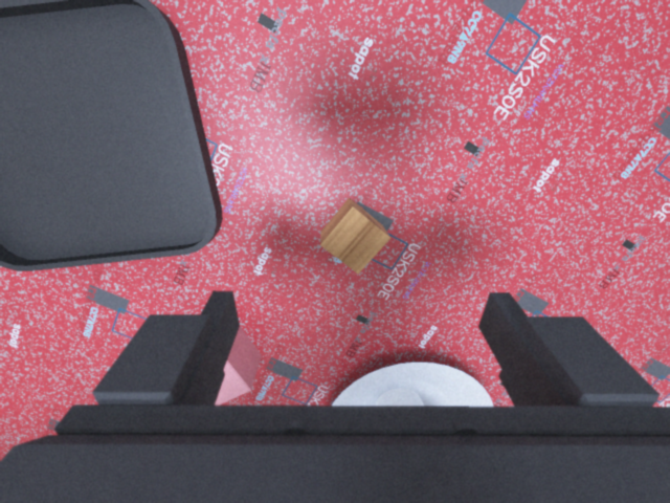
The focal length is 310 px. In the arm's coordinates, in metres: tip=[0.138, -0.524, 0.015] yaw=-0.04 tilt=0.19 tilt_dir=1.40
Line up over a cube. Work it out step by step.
Cube: pixel (353, 236)
Where the gripper would land: (343, 227)
Error right in the image ≈ 0.007 m
Error up in the image ≈ -0.006 m
Image right, in the arm's axes = (cos(yaw), sin(yaw)) = (cos(-0.04), sin(-0.04)) = (0.999, -0.040)
Image up, in the arm's axes = (-sin(yaw), cos(yaw)) = (0.040, 0.999)
Move = error right × image right + error up × image up = 0.007 × (0.999, -0.040) + (-0.006) × (0.040, 0.999) = (0.007, -0.006) m
Target = tip + move = (0.138, -0.524) + (0.007, -0.006) = (0.145, -0.530) m
Length of the move = √(0.007² + (-0.006)²) = 0.009 m
Lined up already (within 0.02 m)? 0.009 < 0.02, so yes
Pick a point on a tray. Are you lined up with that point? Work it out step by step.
Tray: pixel (98, 137)
Where the gripper would land: (343, 227)
Error right in the image ≈ -0.169 m
Error up in the image ≈ 0.056 m
Image right, in the arm's axes = (cos(yaw), sin(yaw)) = (cos(-0.04), sin(-0.04)) = (0.999, -0.040)
Image up, in the arm's axes = (-sin(yaw), cos(yaw)) = (0.040, 0.999)
Move = error right × image right + error up × image up = -0.169 × (0.999, -0.040) + 0.056 × (0.040, 0.999) = (-0.167, 0.063) m
Target = tip + move = (0.138, -0.524) + (-0.167, 0.063) = (-0.029, -0.461) m
Length of the move = √((-0.167)² + 0.063²) = 0.178 m
Lined up (within 0.02 m)? 0.178 ≥ 0.02, so no
